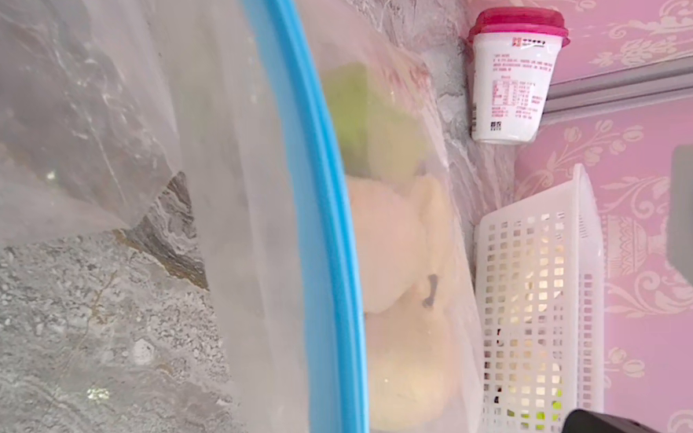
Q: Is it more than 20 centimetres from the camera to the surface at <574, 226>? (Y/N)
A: Y.
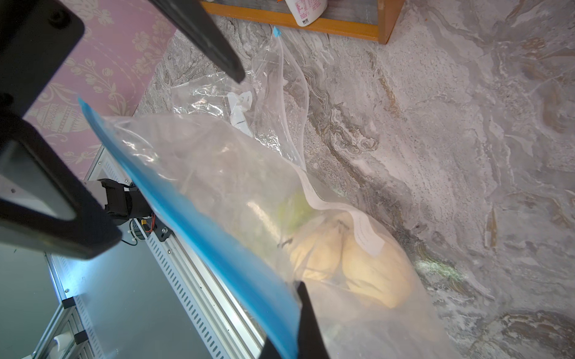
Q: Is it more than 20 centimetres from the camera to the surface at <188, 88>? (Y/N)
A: Y.
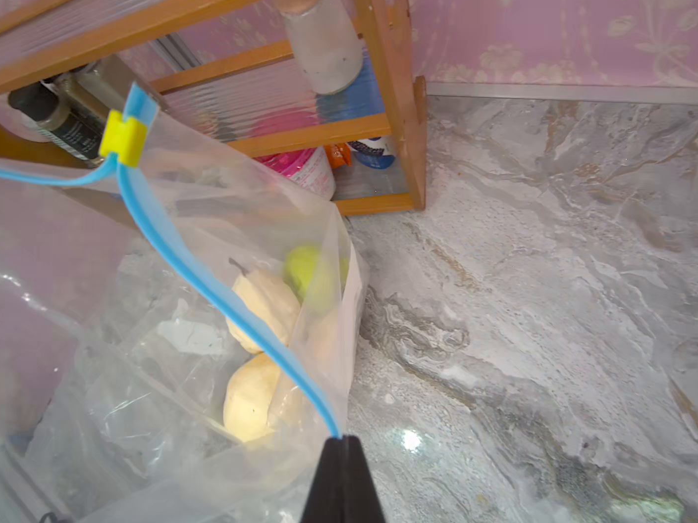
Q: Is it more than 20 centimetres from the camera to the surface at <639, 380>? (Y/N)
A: Y.
